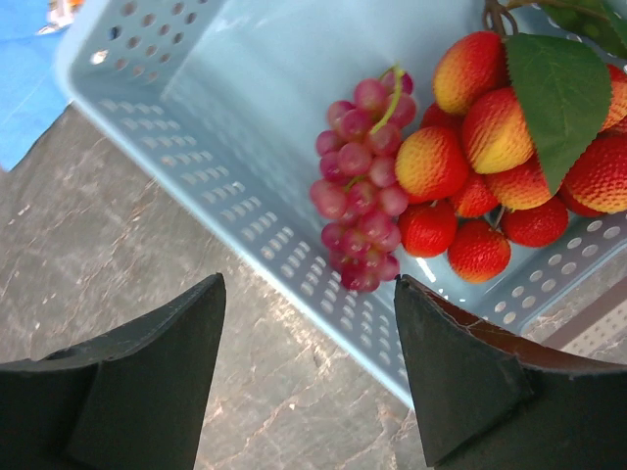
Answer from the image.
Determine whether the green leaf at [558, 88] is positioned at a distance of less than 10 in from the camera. yep
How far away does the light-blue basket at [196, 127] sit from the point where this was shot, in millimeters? around 268 mm
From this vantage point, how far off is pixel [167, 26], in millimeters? around 224 mm
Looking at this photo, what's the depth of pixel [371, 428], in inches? around 12.1 in
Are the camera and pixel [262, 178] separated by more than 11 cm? yep
